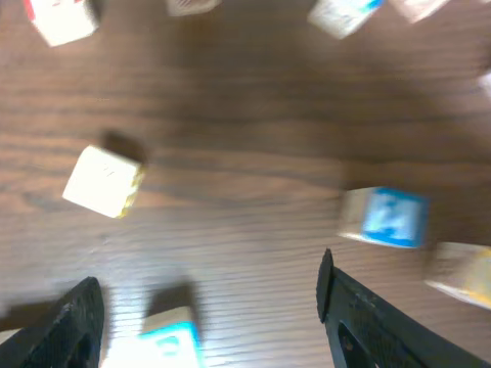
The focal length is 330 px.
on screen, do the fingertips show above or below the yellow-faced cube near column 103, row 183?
below

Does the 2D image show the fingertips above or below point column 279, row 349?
above

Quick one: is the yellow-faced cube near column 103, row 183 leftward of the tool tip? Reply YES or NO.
YES

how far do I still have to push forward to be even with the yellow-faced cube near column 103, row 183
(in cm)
8.8 centimeters

